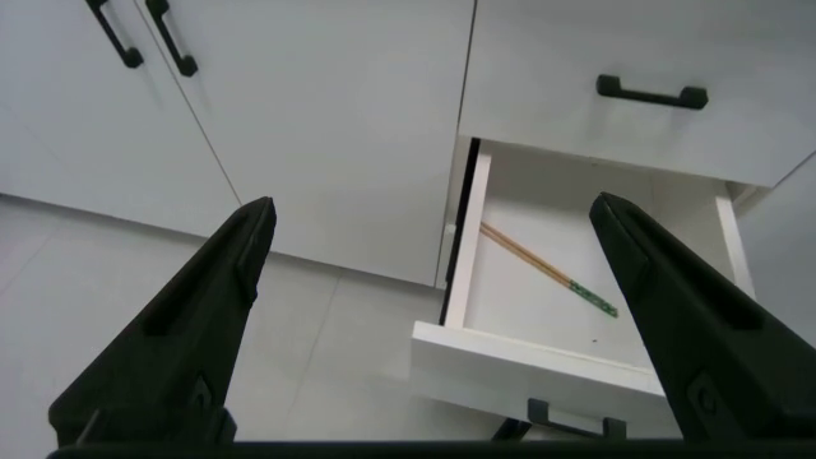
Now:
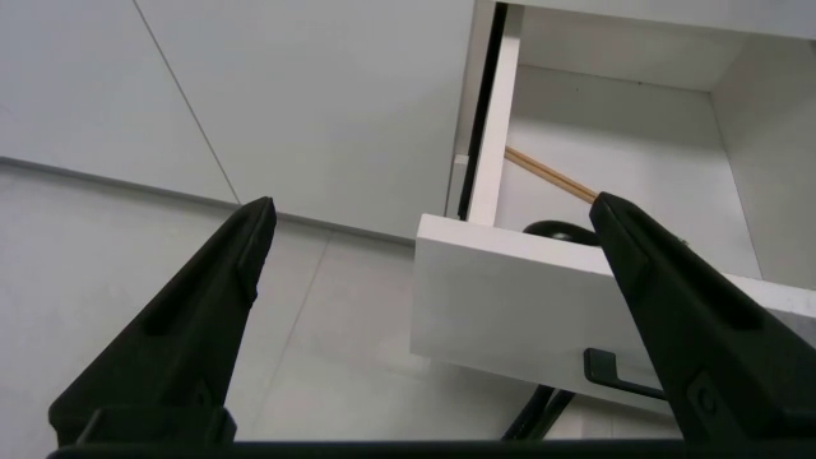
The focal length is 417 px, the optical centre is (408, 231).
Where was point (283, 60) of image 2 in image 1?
[307, 158]
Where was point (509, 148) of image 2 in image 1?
[485, 224]
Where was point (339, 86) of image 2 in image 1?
[352, 178]
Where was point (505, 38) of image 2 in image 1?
[480, 155]
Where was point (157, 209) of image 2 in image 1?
[187, 247]
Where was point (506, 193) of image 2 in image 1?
[483, 266]
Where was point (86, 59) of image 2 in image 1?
[142, 145]
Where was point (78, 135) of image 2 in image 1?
[126, 194]
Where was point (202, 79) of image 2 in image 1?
[239, 165]
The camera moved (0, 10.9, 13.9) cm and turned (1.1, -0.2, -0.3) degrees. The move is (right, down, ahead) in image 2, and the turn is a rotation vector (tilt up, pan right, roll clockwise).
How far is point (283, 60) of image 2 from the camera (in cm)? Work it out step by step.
Match in image 1: (307, 158)
Lens distortion: small
Corrected for the turn = (307, 158) rotated by (-1.1, 0.2, 0.3) degrees = (309, 166)
Disparity in y = 166 - 60 = 106 px
Pixels from centre = 166 - 231 = -65 px
Depth = (focal length · move down - pixels from centre · move ahead) / disparity = (417 · 10.9 - (-65) · 13.9) / 106 = (4545.3 - (-903.5)) / 106 = 5448.8 / 106 = 51.4 cm
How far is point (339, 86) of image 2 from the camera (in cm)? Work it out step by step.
Match in image 1: (352, 178)
Lens distortion: small
Corrected for the turn = (352, 178) rotated by (-1.1, 0.2, 0.3) degrees = (354, 186)
Disparity in y = 186 - 86 = 100 px
Pixels from centre = 186 - 231 = -45 px
Depth = (focal length · move down - pixels from centre · move ahead) / disparity = (417 · 10.9 - (-45) · 13.9) / 100 = (4545.3 - (-625.5)) / 100 = 5170.8 / 100 = 51.7 cm
